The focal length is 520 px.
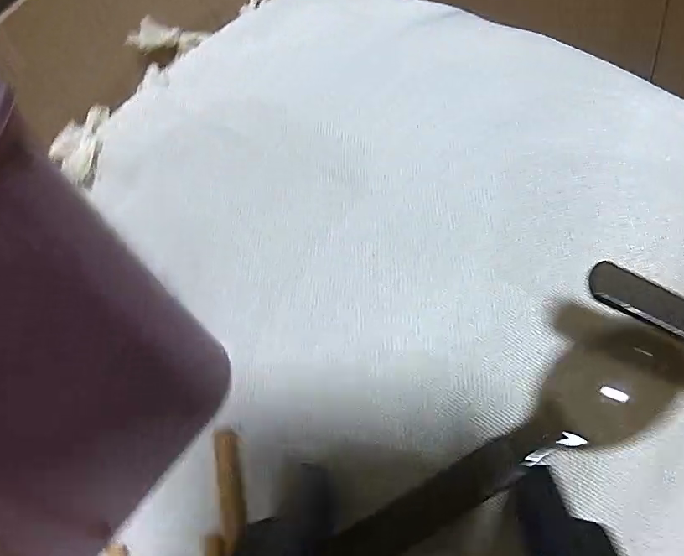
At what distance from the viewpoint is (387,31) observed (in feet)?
0.696

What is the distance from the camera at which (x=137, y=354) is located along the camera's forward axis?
103 millimetres

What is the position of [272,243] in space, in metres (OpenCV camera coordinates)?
(-0.022, -0.011, 0.166)

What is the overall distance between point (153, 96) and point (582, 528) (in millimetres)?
230

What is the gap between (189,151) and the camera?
0.652 feet

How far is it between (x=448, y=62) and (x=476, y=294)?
106 millimetres

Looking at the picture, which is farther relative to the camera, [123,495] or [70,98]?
[70,98]

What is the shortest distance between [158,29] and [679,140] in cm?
22.5

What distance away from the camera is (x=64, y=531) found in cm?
10.5

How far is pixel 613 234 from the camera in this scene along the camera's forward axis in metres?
0.138

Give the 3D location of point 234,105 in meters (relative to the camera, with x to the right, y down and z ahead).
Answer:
(-0.046, -0.072, 0.206)

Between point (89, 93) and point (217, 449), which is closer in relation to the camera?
point (217, 449)

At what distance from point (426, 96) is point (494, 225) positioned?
65 mm

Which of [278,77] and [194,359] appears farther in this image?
[278,77]

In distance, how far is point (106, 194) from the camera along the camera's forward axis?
0.200m

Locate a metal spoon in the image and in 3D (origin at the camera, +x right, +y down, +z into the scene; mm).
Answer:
(598, 398), at (64, 30, 116)

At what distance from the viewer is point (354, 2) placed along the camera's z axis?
22.9 centimetres

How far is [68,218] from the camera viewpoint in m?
0.083
